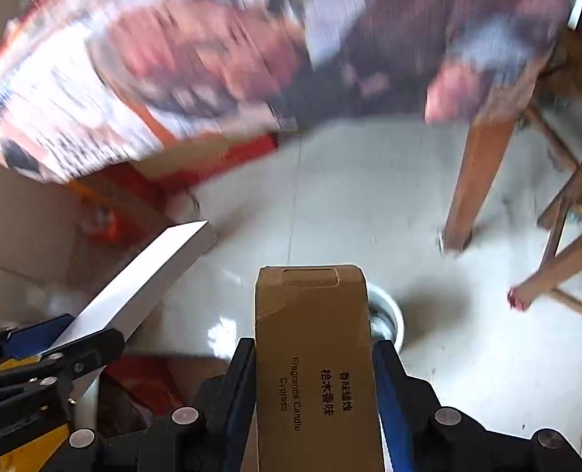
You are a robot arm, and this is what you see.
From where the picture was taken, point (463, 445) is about 5.7 cm away.
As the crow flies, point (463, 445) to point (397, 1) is 24.8 cm.
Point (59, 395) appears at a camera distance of 11.4 cm.
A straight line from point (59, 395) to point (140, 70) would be 27.1 cm long.
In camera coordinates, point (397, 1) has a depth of 19.1 cm.
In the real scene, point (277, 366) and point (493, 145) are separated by 38.6 cm, point to point.
